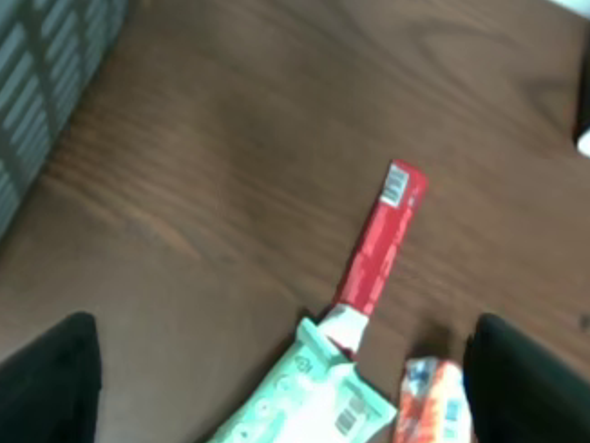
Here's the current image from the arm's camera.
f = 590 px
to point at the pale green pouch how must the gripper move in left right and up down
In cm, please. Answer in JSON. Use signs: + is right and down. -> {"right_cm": 2.5, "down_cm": 24.5}
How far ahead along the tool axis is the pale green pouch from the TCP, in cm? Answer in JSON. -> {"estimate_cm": 18.5}
